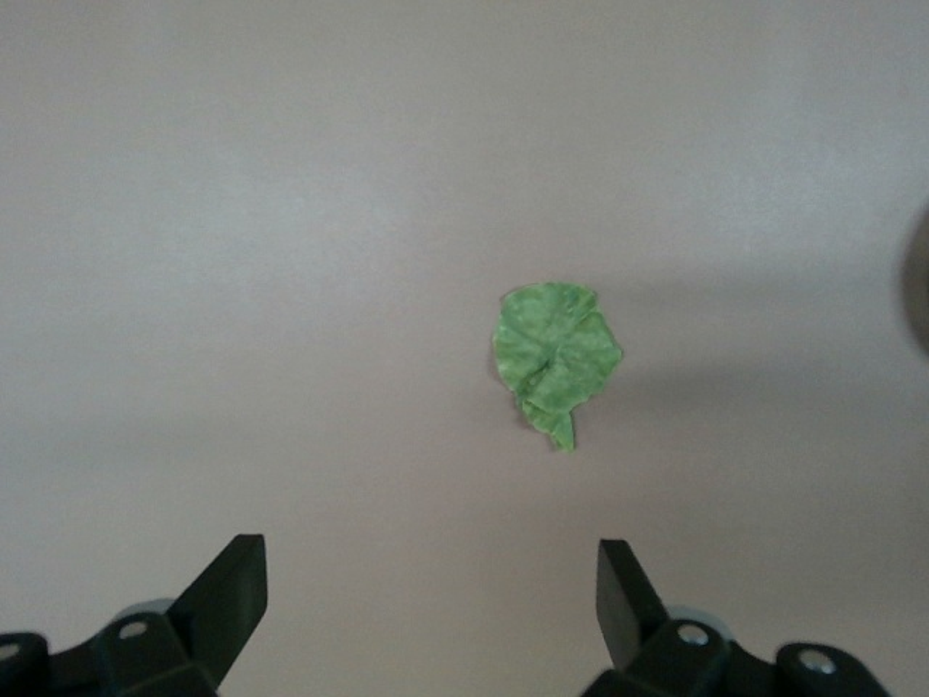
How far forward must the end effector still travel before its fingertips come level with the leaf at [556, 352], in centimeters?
I'd say 33.0 cm.
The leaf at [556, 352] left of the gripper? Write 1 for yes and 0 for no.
0
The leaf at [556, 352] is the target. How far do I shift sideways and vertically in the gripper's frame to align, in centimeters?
Go 8.6 cm right and 3.6 cm up.
